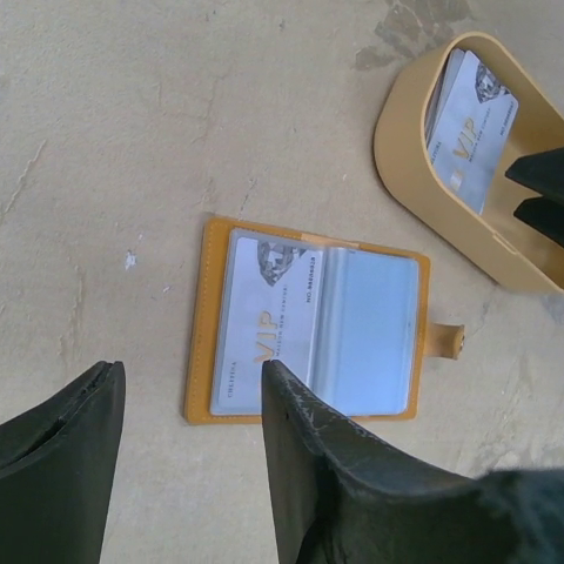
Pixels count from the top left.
- the card holder near (x=347, y=284) lateral position vs fingertips (millimeters): right 80
- end effector to the card holder near (x=347, y=284) axial (millimeters): 111
